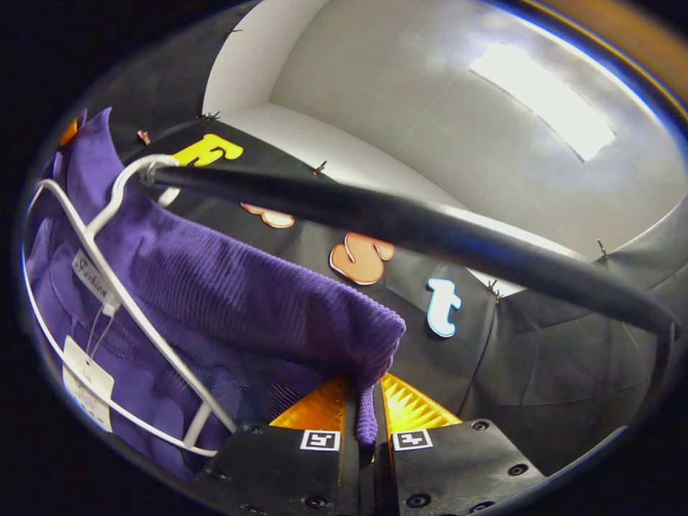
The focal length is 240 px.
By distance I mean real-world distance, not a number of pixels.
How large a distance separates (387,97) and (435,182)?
888 millimetres

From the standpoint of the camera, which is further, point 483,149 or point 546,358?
point 483,149

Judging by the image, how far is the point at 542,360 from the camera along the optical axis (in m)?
0.529

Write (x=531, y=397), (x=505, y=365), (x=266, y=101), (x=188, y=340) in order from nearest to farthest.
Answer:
(x=188, y=340) < (x=531, y=397) < (x=505, y=365) < (x=266, y=101)

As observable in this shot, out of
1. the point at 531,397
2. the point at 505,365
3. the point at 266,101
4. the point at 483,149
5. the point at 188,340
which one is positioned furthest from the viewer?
the point at 266,101

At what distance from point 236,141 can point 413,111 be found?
45.81 inches

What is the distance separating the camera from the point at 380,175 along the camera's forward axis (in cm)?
150.1

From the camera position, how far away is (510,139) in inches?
40.11

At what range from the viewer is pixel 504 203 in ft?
4.945

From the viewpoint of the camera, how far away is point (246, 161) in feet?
2.647

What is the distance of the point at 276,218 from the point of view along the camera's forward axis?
0.730 meters

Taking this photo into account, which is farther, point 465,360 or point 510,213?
point 510,213

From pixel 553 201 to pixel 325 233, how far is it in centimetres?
177.7

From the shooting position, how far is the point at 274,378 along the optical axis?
0.150m

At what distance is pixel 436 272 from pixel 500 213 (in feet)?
4.362

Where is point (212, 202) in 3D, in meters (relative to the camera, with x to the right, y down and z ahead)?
(-0.444, -0.211, 0.662)

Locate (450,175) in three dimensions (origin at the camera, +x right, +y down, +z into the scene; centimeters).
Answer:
(83.6, -75.5, 159.1)

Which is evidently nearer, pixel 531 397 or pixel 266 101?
pixel 531 397

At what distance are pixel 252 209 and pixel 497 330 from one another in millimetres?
1136

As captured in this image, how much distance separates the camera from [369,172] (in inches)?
58.30

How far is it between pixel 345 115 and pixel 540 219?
1883 millimetres

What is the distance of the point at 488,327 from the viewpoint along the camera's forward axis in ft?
2.760

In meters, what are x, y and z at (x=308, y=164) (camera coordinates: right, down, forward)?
(-0.165, -0.472, 0.943)
